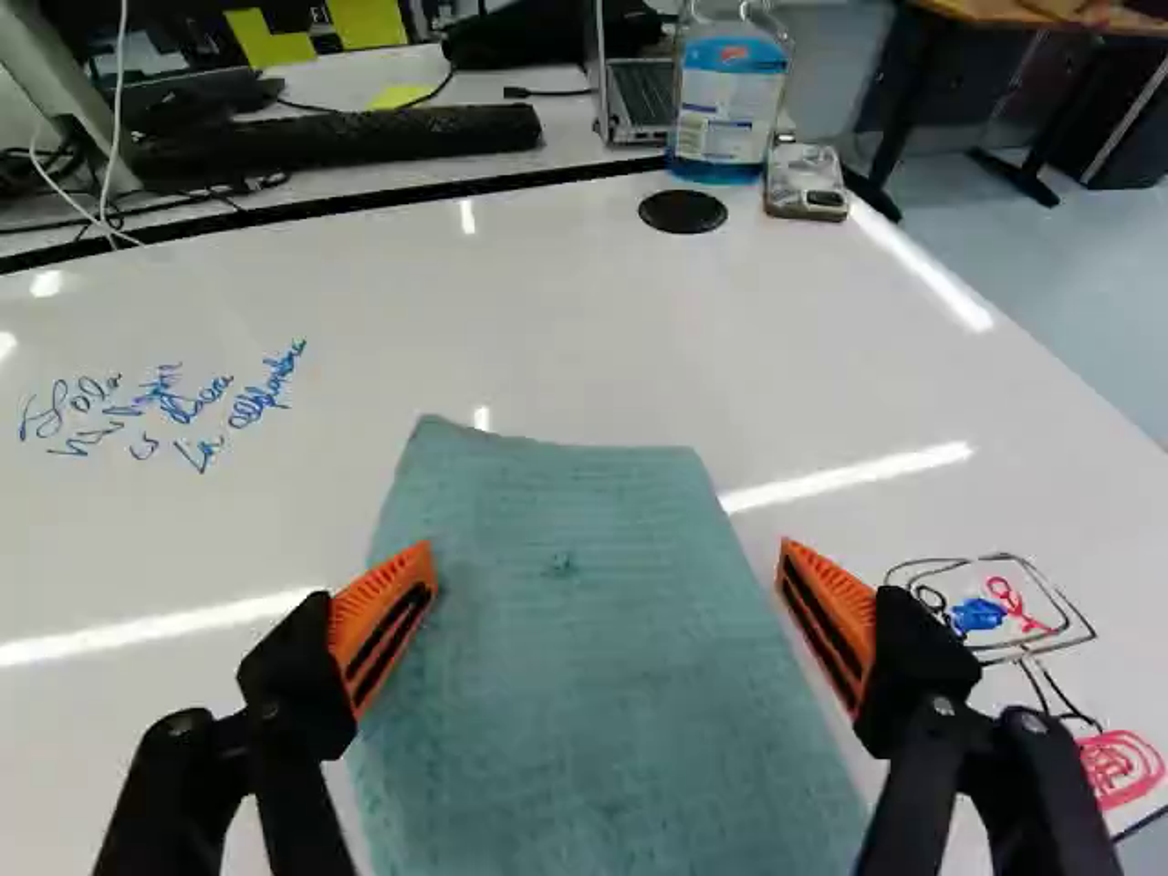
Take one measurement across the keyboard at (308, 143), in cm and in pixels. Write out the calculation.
Physical size: about 43.7 cm
Opposite edges: (130, 162), (536, 119)
Size in the image = sqrt((536 - 130)^2 + (162 - 119)^2) = 408 px
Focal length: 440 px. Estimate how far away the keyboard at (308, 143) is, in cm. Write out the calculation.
Distance from the camera = focal length * physical size / size in the image = 440 * 43.7 / 408 = 47.1 cm
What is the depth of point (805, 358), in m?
0.316
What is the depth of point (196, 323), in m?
0.332
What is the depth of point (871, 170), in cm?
197.1
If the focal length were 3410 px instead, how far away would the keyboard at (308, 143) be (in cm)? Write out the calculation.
Distance from the camera = focal length * physical size / size in the image = 3410 * 43.7 / 408 = 365.2 cm
